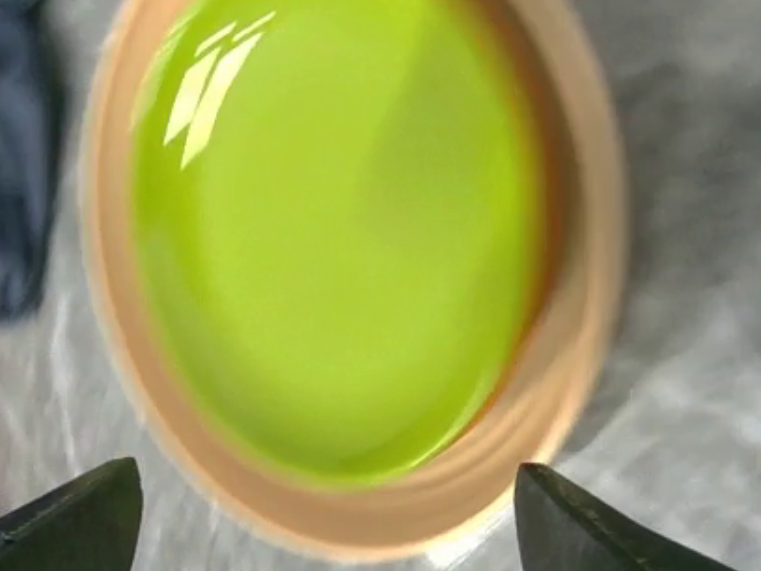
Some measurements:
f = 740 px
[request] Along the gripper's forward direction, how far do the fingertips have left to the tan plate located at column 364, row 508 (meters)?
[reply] 0.043 meters
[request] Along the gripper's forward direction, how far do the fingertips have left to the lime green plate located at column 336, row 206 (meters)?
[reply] 0.089 meters
